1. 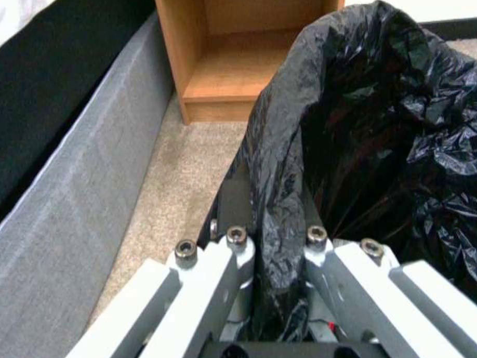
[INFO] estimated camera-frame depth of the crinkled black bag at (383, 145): 0.19 m.
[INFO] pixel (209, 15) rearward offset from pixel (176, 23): 0.22 m.
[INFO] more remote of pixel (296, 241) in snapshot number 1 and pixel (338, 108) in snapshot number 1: Pixel (338, 108) in snapshot number 1.
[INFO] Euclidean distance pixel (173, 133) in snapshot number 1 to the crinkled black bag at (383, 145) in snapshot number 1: 0.60 m.
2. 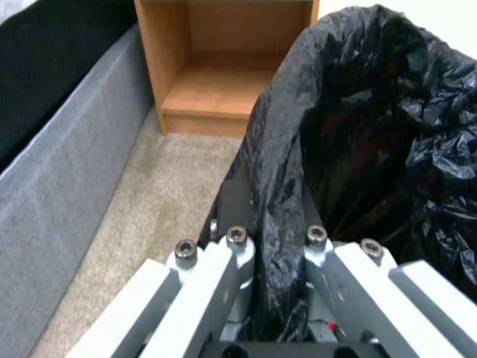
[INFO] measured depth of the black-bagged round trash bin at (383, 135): 0.19 m.
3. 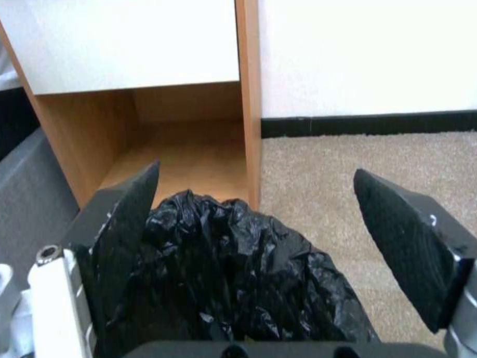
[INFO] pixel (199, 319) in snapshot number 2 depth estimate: 0.07 m.
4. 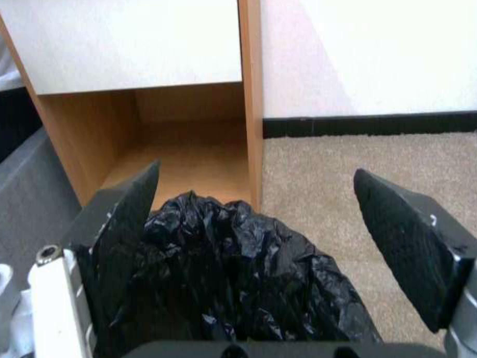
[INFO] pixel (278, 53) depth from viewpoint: 0.68 m.
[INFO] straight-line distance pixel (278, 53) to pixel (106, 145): 0.48 m.
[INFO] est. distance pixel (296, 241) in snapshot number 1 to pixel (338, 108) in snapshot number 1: 0.10 m.
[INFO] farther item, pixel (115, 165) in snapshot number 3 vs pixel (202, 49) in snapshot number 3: Pixel (115, 165) in snapshot number 3.
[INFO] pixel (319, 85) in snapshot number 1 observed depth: 0.13 m.
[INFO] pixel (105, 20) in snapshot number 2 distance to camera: 0.61 m.
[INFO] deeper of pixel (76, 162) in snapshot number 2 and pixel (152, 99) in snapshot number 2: Pixel (152, 99) in snapshot number 2.
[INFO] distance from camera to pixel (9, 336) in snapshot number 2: 0.37 m.
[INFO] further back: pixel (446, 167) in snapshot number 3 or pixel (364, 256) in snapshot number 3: Pixel (446, 167) in snapshot number 3.
